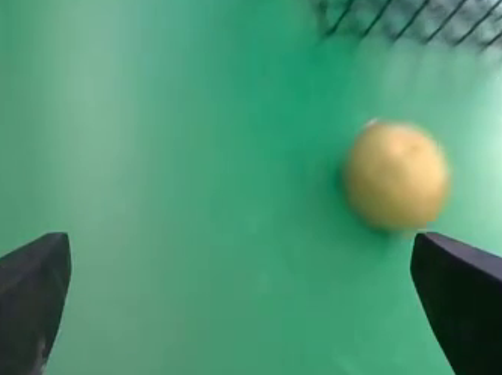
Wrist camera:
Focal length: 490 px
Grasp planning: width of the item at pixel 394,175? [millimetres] 52 millimeters.
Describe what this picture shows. A blurry, round, yellowish object sits on a green surface between two dark gripper fingers, with part of a dark mesh item at the top right.
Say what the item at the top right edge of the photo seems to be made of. It seems to be made of dark wire or plastic mesh.
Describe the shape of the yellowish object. Roughly round, like a ball.
